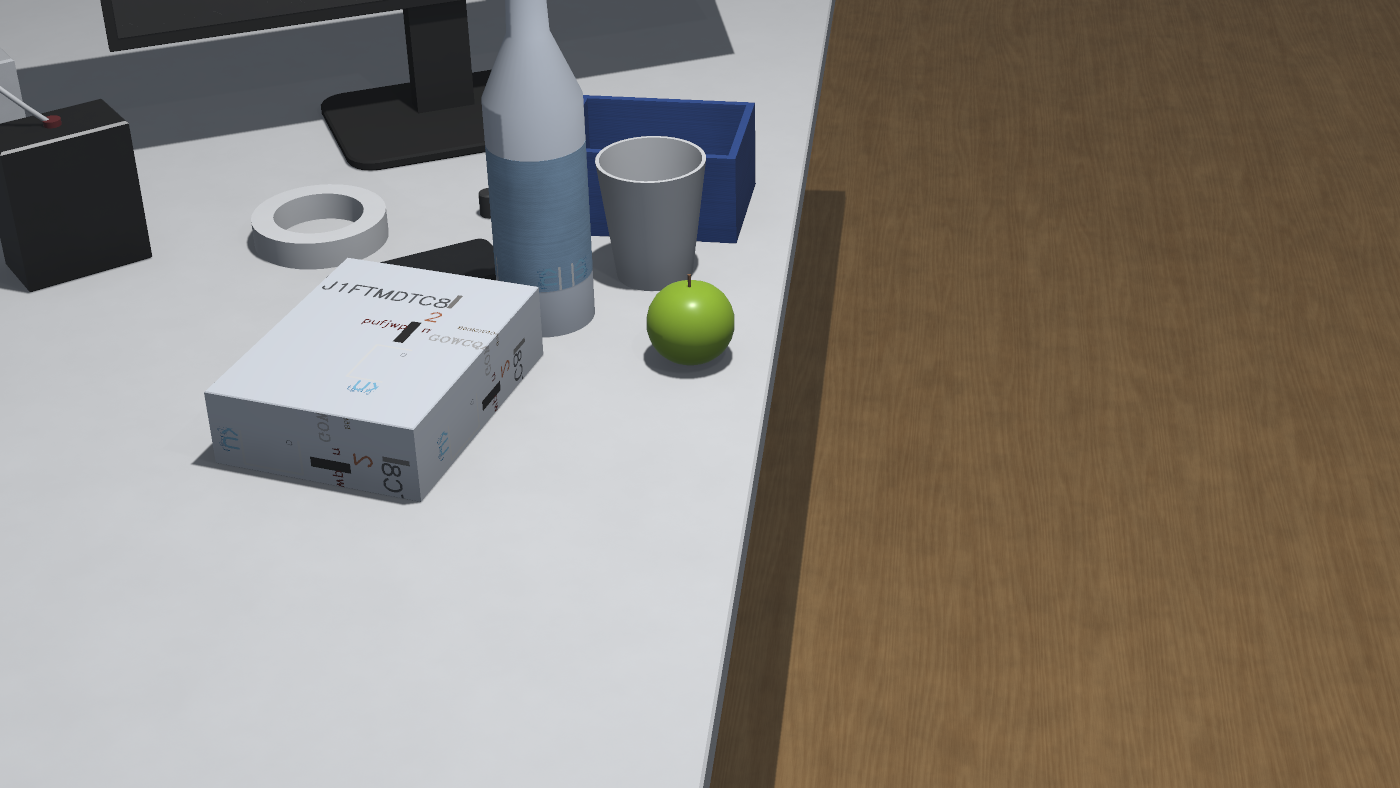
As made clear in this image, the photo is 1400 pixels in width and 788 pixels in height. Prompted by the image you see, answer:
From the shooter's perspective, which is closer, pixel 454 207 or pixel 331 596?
pixel 331 596

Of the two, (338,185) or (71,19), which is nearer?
(338,185)

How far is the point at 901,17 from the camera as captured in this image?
15.177 feet

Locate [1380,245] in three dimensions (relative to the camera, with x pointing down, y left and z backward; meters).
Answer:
(-0.258, -1.183, -3.650)

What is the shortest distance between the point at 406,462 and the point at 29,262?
46.7 cm

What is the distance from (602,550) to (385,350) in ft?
0.782

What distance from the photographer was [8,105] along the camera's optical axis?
1923 millimetres

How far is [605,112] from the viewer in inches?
72.55

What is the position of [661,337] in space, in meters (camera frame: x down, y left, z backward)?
(-0.042, 0.029, -1.564)

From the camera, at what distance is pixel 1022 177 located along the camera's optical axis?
3.916m

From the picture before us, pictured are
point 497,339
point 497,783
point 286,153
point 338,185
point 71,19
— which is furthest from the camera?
point 71,19

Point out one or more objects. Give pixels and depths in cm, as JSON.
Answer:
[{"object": "monitor", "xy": [358, 117], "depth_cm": 198.3}, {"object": "cup", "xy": [652, 209], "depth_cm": 164.6}]

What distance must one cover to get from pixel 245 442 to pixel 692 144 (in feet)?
1.471

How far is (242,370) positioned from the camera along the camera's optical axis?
148.2 cm

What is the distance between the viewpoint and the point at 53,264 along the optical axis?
5.631ft

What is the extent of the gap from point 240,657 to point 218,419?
22.8cm

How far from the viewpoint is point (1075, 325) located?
11.264 feet

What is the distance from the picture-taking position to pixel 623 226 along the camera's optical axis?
166.5cm
